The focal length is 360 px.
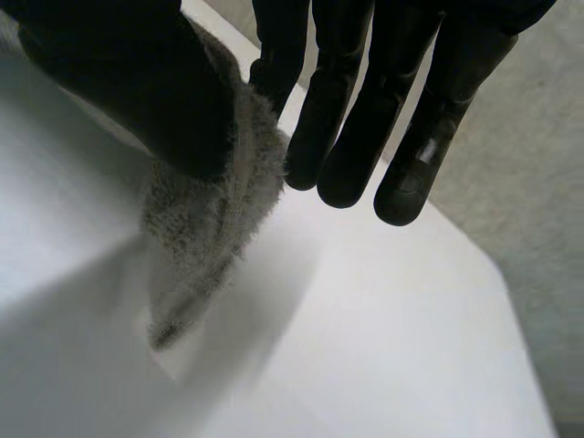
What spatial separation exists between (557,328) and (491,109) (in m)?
0.432

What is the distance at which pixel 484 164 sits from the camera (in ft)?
2.017

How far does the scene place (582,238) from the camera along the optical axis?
0.602m

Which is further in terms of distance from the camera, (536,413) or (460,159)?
(460,159)

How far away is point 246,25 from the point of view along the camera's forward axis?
0.667m

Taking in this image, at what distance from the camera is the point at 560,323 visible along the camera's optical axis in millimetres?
665

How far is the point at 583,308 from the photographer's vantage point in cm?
64.2

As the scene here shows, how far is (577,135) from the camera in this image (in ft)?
1.817

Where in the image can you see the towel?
[220, 202]

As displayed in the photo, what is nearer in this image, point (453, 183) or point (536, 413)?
point (536, 413)

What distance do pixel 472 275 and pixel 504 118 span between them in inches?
10.41

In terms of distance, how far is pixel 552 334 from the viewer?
2.225ft

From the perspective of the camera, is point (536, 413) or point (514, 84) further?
point (514, 84)

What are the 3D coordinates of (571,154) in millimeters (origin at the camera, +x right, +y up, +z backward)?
(449, 98, -565)

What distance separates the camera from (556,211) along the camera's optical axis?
0.601m

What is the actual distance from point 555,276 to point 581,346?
0.506 ft

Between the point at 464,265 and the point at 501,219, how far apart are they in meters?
0.176

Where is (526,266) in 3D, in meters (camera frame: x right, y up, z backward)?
(0.435, -0.093, -0.650)
